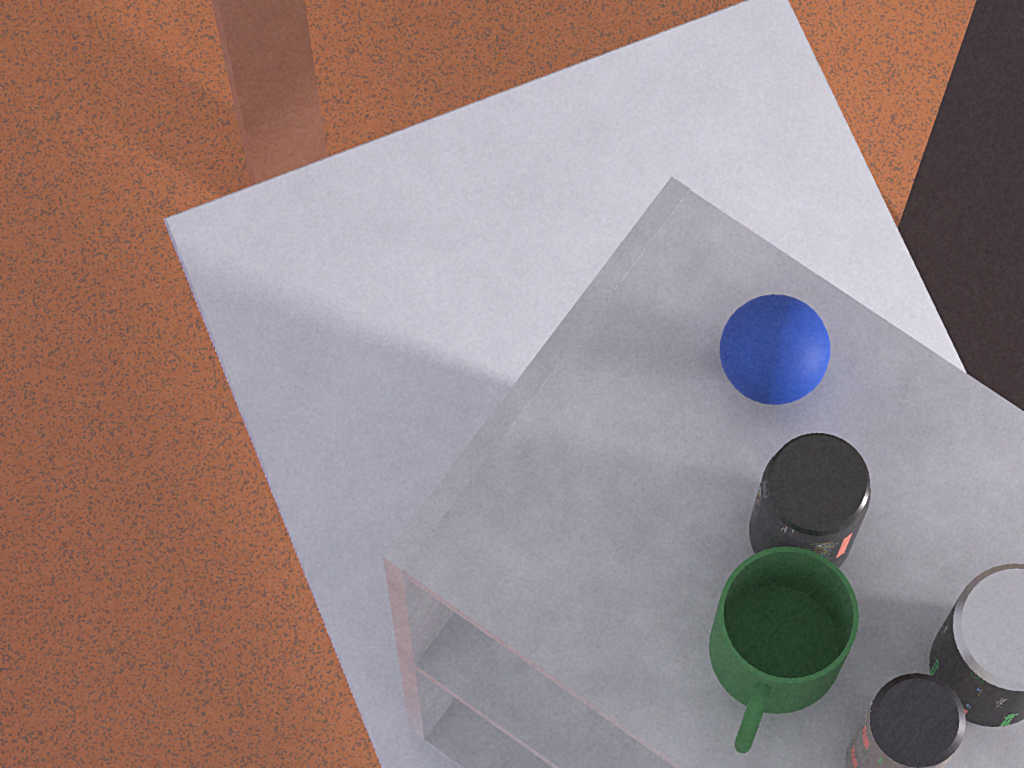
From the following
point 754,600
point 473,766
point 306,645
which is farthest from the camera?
point 306,645

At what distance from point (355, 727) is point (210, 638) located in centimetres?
18.4

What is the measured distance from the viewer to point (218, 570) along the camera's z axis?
325.6 centimetres

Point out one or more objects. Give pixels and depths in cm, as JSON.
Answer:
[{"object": "can", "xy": [909, 725], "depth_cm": 166.4}, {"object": "ball", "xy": [775, 349], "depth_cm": 180.4}]

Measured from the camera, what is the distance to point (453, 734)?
2329 millimetres

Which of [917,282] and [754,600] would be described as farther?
[917,282]

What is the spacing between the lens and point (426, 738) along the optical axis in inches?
91.67

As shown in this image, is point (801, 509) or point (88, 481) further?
point (88, 481)

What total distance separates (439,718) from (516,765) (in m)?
0.069

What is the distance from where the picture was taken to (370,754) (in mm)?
3195

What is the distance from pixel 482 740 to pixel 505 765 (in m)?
0.026

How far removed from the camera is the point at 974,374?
3.270m

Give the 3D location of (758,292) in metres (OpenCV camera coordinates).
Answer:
(0.154, -0.057, 1.885)

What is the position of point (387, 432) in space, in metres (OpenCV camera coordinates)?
(-0.100, 0.039, 2.422)

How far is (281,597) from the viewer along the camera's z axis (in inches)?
127.85

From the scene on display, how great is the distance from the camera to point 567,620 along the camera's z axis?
182.0cm

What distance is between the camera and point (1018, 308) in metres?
3.023

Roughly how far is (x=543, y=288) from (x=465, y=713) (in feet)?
1.183
